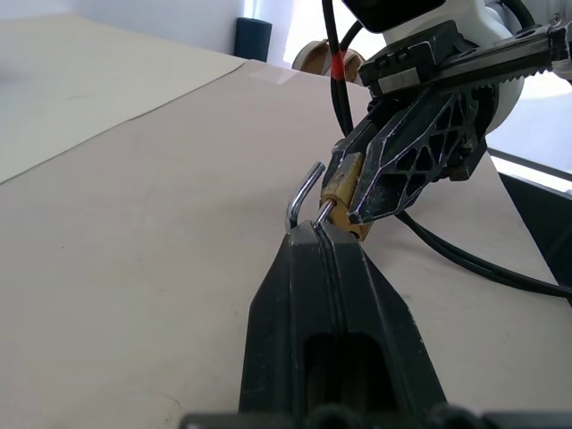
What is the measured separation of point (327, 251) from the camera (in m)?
0.07

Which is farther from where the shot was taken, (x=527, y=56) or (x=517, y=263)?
(x=517, y=263)

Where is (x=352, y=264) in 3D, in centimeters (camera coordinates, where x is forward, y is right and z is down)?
(7.0, 1.3, 1.0)

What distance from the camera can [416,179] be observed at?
125 mm

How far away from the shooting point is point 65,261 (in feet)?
0.59

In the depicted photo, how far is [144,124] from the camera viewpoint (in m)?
0.34

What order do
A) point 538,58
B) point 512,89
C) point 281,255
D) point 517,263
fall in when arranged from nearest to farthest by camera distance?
1. point 281,255
2. point 538,58
3. point 512,89
4. point 517,263

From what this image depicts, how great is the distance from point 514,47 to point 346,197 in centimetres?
7.4

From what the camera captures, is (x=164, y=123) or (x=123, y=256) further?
(x=164, y=123)

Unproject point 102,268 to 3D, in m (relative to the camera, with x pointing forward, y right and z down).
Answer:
(0.178, -0.093, 0.027)

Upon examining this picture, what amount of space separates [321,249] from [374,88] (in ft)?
0.32

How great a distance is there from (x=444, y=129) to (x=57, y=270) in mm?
187

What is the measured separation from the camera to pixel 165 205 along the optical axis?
0.23 m

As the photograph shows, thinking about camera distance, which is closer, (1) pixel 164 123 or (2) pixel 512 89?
(2) pixel 512 89

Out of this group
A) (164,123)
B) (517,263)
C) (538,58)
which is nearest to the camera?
(538,58)

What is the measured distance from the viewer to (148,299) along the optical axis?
16.6cm

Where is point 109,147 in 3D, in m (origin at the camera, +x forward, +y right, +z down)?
(0.290, -0.146, -0.057)

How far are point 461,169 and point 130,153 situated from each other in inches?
9.64

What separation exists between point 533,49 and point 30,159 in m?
0.30

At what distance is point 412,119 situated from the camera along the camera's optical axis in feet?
0.41

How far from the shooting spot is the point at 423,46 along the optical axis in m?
0.13

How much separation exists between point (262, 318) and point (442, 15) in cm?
14.5

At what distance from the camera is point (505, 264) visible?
22.8 centimetres
